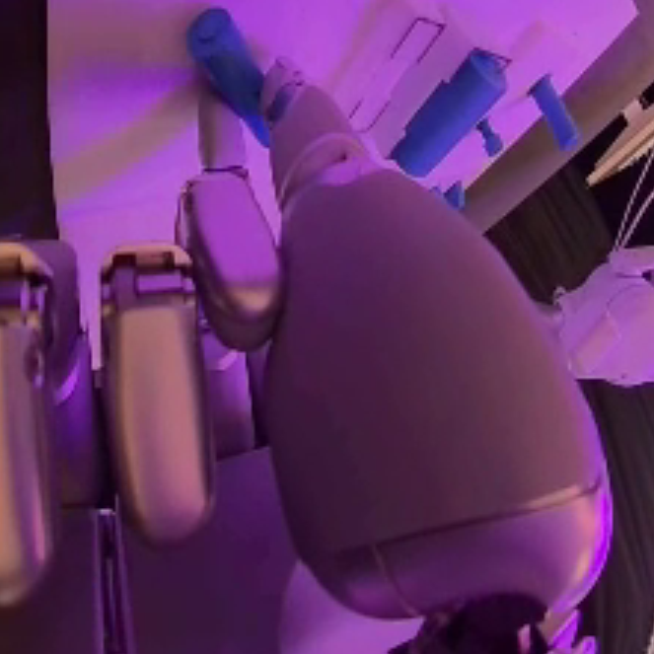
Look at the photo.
- What's the z-distance of pixel (36, 196) from the camera?
1. 0.119 m
2. 0.066 m
- 1
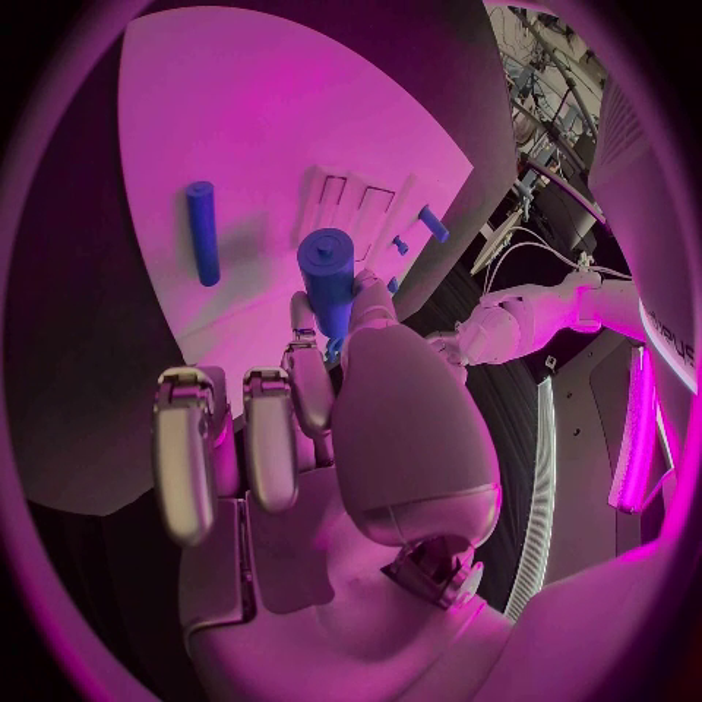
- What's the z-distance of pixel (240, 351) from the camera?
1. 0.122 m
2. 0.199 m
3. 0.529 m
4. 0.325 m
- 2
